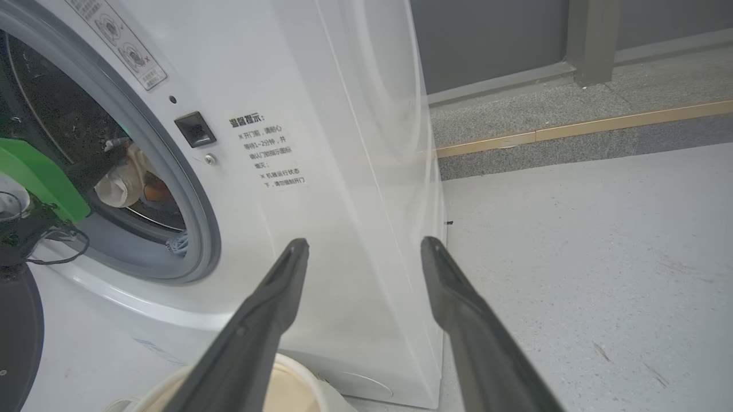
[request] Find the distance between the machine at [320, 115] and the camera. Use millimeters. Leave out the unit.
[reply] 155
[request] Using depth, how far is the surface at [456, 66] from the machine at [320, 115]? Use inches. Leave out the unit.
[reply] 39.7
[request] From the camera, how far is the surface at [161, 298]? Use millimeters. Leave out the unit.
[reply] 413
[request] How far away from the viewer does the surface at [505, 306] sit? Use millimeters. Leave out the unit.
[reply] 535
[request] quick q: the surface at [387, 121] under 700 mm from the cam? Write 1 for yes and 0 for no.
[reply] 1
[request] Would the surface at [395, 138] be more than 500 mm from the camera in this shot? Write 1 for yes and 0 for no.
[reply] 0
